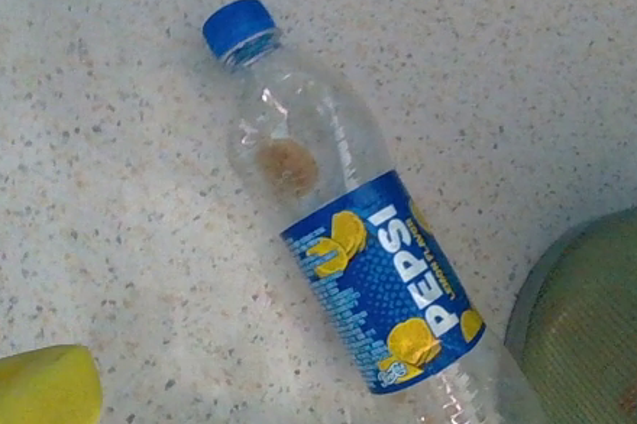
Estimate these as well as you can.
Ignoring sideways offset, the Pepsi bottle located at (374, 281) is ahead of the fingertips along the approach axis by 4.2 inches.
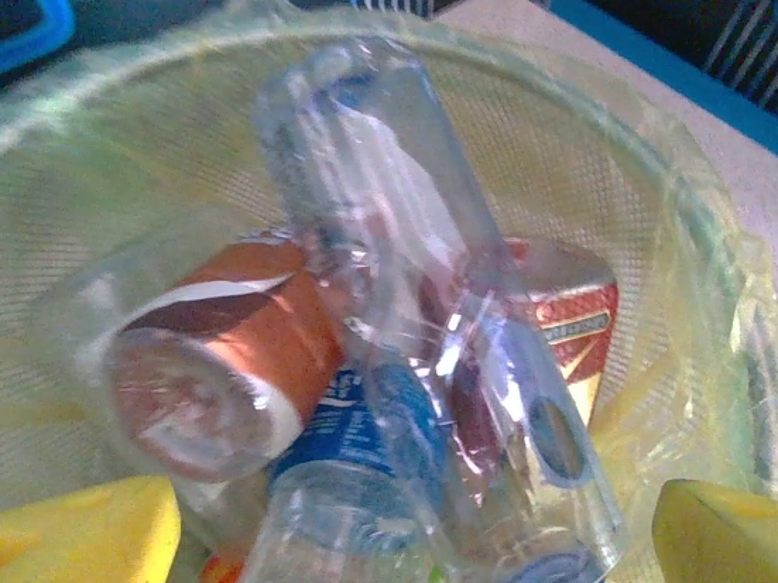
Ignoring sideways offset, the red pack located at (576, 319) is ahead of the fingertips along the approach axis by 4.0 inches.
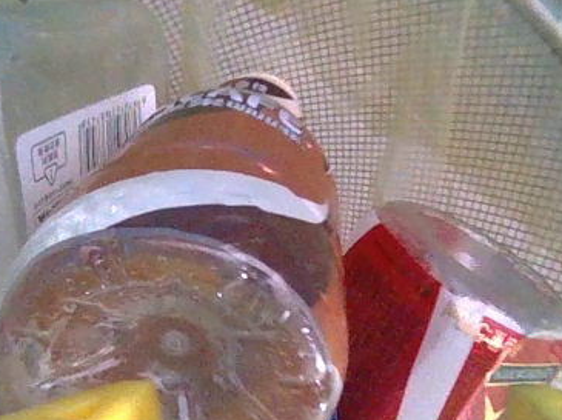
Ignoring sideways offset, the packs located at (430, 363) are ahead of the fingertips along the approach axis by 2.2 inches.
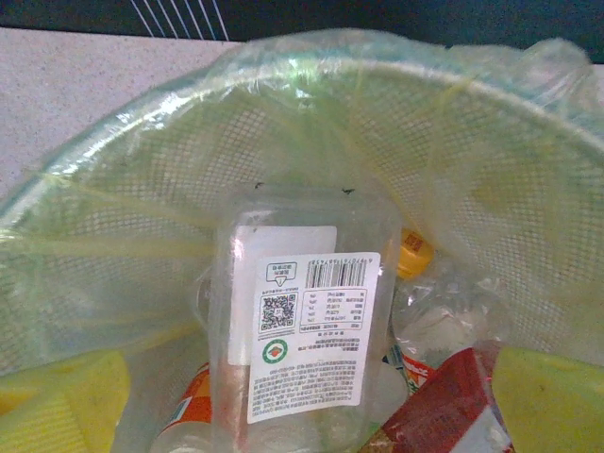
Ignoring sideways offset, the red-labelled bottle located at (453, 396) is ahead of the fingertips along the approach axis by 1.4 inches.
